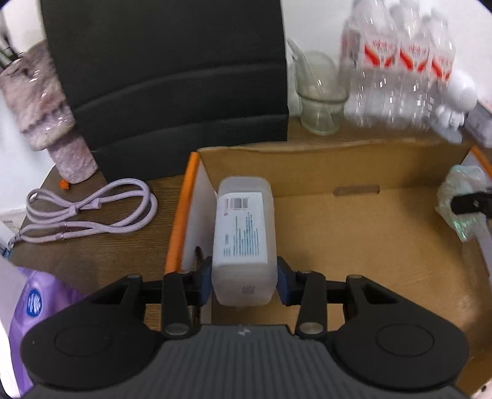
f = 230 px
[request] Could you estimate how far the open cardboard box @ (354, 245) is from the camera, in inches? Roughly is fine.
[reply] 8 in
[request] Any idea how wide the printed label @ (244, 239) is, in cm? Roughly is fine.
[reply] 3 cm
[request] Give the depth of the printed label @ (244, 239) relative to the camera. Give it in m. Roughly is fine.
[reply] 0.13 m
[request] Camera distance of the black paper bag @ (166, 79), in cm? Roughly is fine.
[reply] 20 cm
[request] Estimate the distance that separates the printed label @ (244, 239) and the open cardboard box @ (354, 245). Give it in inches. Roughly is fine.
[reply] 5 in
